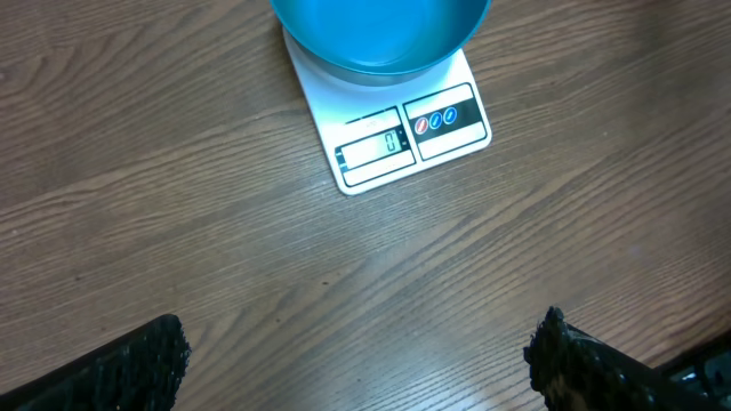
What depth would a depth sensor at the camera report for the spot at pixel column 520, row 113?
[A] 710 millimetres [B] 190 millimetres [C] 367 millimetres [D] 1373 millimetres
C
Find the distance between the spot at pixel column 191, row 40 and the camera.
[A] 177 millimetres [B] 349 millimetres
B
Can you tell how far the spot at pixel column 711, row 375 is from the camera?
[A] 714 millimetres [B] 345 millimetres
B
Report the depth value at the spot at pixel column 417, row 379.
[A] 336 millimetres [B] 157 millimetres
A
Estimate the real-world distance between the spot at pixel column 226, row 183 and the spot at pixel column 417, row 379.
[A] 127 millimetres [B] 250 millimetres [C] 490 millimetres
B
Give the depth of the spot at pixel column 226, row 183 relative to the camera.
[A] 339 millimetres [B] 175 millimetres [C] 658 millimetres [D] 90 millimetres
A
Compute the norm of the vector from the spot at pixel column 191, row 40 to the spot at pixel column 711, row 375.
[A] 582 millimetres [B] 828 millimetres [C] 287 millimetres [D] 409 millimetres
A
